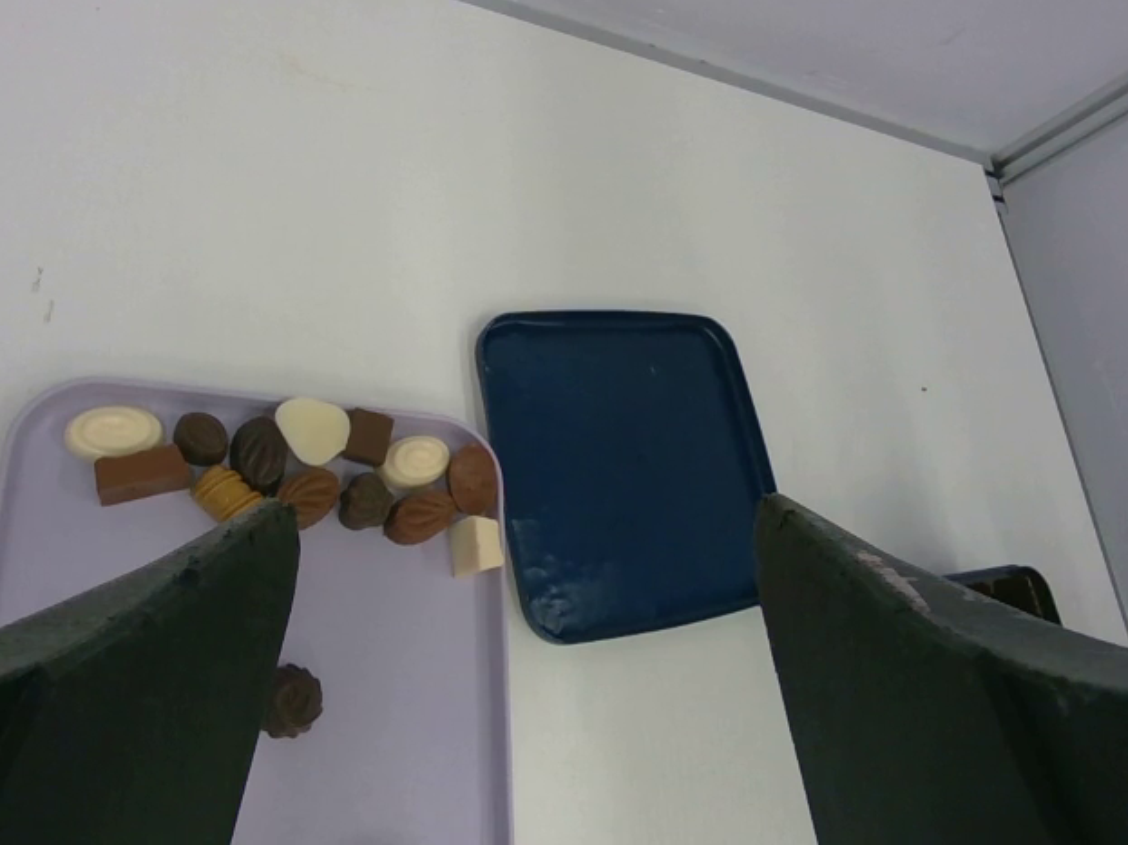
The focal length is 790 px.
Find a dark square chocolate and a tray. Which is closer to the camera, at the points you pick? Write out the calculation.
Dark square chocolate: pixel (370, 440), depth ~ 37.6 cm
Tray: pixel (620, 411), depth ~ 46.8 cm
Comparison: 37.6 < 46.8
Closer to the camera: dark square chocolate
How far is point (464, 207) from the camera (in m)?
0.467
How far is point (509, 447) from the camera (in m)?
0.427
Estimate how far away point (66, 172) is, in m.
0.369
